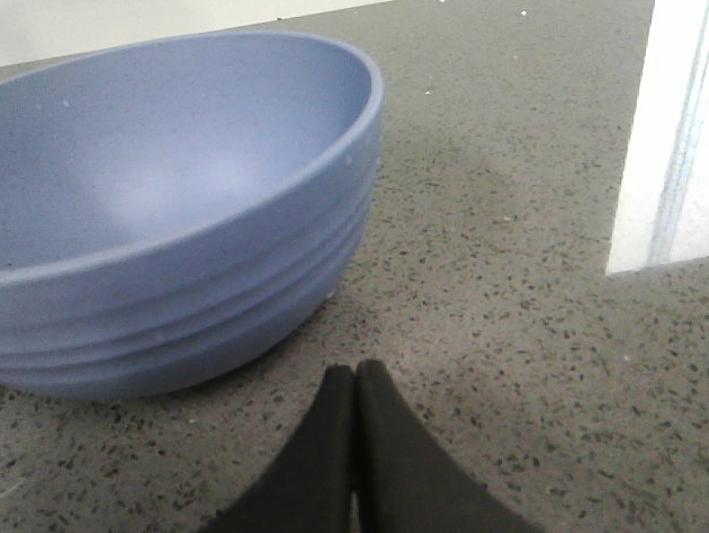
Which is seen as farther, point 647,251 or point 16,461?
point 647,251

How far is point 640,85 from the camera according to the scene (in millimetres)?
302

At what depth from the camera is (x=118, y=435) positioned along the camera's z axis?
0.523 ft

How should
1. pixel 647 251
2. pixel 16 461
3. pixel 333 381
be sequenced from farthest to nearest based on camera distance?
pixel 647 251, pixel 16 461, pixel 333 381

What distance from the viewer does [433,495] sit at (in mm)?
69

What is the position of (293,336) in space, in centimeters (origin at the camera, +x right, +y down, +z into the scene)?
(-2.0, 2.3, 18.2)

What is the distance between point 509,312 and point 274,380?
3.05 inches

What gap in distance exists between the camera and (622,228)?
205 millimetres

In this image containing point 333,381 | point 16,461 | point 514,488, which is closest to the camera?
point 333,381

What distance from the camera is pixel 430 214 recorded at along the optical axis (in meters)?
0.228

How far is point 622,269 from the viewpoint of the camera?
0.615ft

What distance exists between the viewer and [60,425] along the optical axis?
0.542 ft

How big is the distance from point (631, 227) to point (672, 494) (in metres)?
0.107

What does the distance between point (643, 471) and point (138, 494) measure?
4.91 inches

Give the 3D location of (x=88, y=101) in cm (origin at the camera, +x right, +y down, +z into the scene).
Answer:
(-10.2, -6.3, 21.2)

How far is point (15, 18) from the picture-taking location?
0.482 metres

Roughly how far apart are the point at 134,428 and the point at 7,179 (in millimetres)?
103

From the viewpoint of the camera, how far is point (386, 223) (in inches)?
8.94

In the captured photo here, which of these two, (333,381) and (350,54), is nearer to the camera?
(333,381)

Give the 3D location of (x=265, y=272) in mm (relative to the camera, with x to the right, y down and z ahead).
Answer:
(-19, 1, 118)

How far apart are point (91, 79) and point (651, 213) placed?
22.0cm

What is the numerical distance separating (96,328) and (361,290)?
10.3 cm

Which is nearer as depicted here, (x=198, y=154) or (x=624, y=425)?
(x=624, y=425)
